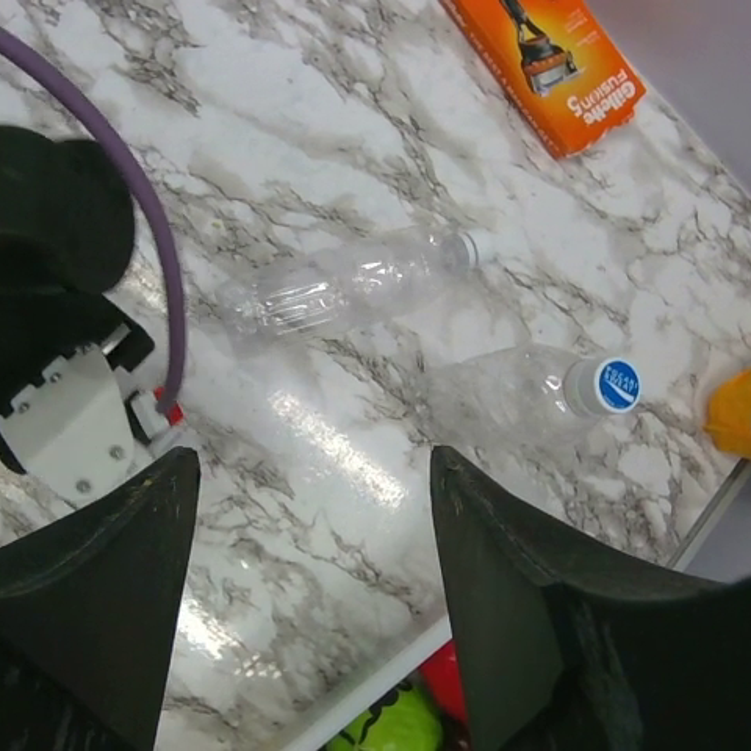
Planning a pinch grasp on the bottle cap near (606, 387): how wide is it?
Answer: 3.6 centimeters
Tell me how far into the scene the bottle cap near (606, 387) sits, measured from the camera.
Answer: 30.8 centimeters
